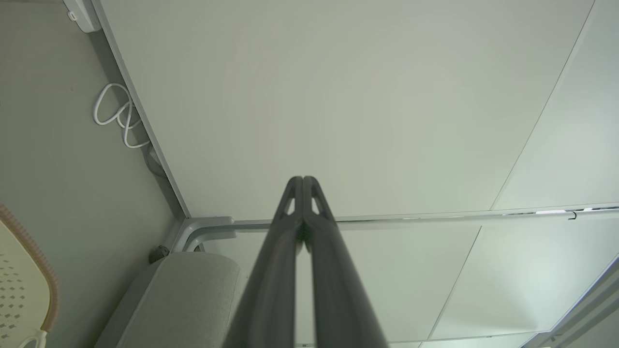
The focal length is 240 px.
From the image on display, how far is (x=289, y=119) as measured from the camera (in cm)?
69.4

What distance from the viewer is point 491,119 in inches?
27.45

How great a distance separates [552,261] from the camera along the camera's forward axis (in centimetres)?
106.1

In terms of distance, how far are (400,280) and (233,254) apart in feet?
2.620

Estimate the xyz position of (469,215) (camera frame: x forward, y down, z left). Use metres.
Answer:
(0.909, 0.192, -0.626)

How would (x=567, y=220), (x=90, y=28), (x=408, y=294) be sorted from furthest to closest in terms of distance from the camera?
(x=408, y=294) → (x=567, y=220) → (x=90, y=28)

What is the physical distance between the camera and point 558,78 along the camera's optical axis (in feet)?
2.053

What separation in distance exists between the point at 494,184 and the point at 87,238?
1.249 metres

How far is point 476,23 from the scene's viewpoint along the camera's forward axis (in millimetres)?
558

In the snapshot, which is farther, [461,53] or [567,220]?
[567,220]

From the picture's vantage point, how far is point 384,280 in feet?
3.715

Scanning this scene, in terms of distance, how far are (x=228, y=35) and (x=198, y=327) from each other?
68.3cm

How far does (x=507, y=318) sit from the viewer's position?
1376mm

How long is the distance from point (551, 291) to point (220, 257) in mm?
1714

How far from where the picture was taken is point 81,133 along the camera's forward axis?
55.0 cm

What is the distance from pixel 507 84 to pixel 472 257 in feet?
2.540

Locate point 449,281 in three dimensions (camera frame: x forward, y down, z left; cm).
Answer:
(113.8, 56.5, -68.5)

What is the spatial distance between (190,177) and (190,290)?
0.370m

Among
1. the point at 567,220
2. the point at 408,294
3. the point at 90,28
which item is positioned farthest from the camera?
the point at 408,294

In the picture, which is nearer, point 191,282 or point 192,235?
point 191,282

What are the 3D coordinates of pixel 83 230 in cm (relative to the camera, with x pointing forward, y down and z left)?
(54.1, 15.4, 54.1)

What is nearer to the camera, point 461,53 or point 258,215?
point 461,53

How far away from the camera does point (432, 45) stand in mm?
586
